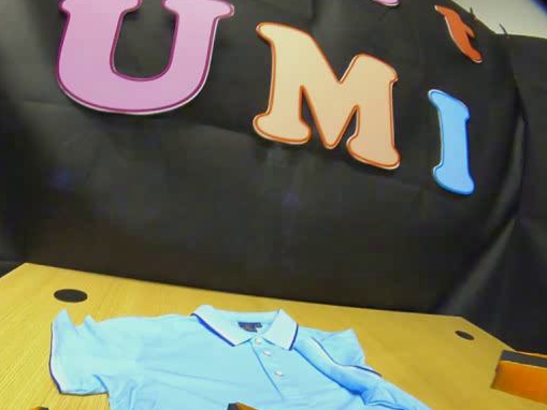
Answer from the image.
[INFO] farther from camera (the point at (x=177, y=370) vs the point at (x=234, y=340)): The point at (x=234, y=340).
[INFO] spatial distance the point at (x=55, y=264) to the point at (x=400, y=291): 74.2cm.
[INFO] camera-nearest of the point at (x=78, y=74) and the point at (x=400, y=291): The point at (x=78, y=74).
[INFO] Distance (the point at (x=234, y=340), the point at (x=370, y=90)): 61.3cm.
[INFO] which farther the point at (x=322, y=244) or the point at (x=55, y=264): The point at (x=322, y=244).
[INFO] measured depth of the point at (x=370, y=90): 68.9cm.
